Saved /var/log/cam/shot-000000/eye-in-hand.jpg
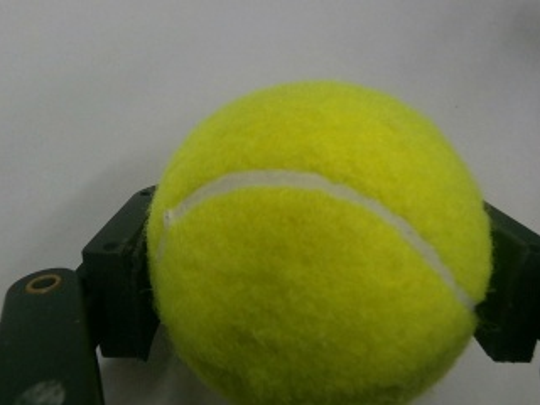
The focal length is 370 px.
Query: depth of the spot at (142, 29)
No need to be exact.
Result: 0.14 meters
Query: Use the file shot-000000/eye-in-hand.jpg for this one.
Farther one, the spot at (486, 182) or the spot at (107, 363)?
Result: The spot at (486, 182)
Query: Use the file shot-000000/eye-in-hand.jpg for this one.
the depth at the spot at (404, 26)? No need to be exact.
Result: 0.18 meters
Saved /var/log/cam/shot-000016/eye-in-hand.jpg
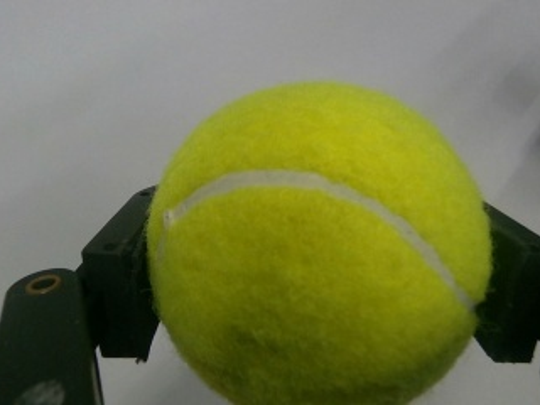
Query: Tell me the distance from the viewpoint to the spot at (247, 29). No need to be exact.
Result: 0.26 meters
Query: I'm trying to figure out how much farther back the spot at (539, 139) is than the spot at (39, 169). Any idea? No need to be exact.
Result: 0.09 meters
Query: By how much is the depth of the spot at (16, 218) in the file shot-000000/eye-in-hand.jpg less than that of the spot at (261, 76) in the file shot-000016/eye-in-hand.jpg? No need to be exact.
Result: 0.14 meters
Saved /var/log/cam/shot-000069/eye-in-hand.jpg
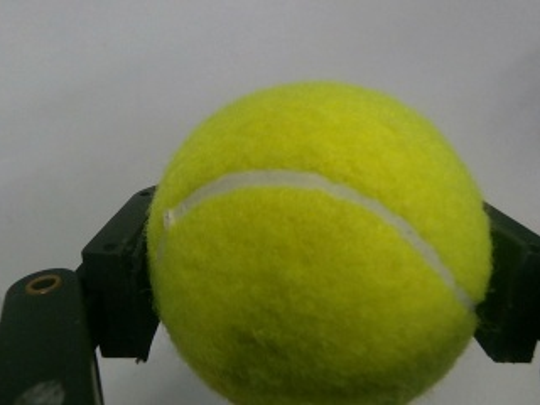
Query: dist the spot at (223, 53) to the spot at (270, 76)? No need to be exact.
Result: 0.04 meters
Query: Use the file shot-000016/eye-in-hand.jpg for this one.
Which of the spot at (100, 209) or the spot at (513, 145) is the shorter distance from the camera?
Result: The spot at (100, 209)
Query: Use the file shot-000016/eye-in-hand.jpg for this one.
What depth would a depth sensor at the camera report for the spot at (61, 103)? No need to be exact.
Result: 0.21 meters
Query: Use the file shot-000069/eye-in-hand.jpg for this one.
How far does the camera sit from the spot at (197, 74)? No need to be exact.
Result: 0.24 meters
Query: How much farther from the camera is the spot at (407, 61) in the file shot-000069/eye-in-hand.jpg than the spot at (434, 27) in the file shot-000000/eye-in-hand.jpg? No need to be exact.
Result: 0.10 meters
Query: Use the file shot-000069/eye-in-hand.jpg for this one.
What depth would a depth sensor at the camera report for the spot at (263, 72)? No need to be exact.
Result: 0.25 meters
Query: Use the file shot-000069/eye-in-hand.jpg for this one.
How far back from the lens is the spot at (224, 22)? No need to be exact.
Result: 0.26 meters
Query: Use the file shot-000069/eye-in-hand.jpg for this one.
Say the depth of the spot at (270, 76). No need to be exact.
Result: 0.25 meters
